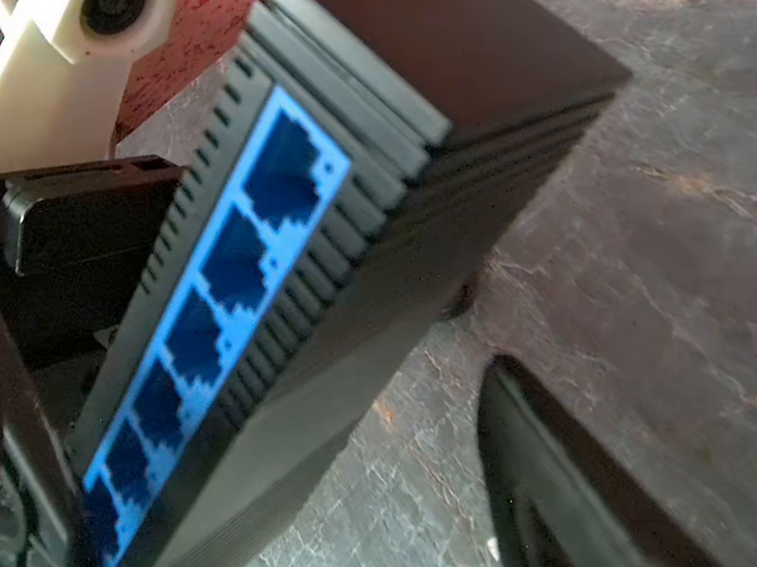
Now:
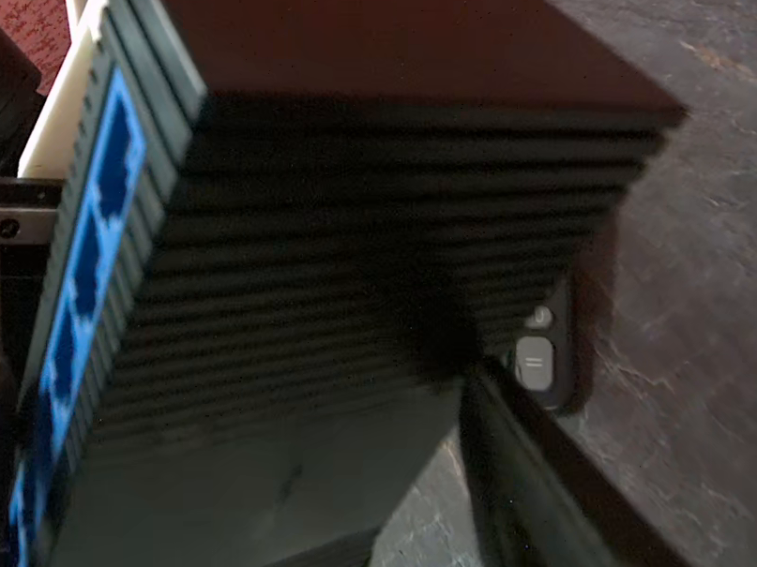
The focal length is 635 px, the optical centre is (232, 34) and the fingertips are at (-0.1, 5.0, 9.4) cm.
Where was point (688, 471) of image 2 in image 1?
[564, 343]
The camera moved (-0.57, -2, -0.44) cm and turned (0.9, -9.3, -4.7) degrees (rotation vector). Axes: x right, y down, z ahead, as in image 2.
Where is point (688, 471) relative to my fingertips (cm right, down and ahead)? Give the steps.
Match in image 1: (564, 343)
Lens distortion: small, but non-square pixels can throw off triangulation
Depth ≈ 24.7 cm
Right of the camera ≈ 17.8 cm
Down from the camera ≈ 16.0 cm
Offset = (right, down, depth) − fingertips = (17.8, 16.0, 24.7) − (-0.1, 5.0, 9.4) = (17.9, 11.0, 15.3) cm
Between the fingers? no
